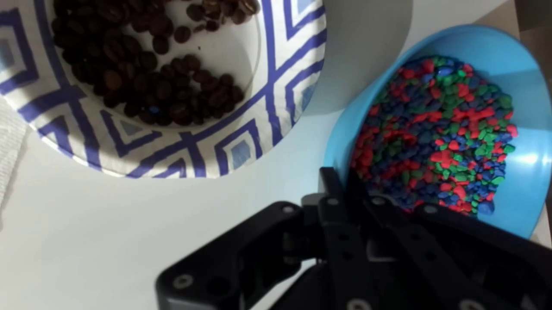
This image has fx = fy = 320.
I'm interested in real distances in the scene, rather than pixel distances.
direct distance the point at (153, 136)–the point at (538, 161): 0.253 metres.
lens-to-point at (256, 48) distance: 0.187 metres.
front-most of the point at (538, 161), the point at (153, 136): The point at (153, 136).
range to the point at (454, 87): 0.214 metres.
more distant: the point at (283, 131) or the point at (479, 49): The point at (479, 49).
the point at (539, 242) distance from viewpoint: 0.366 metres.
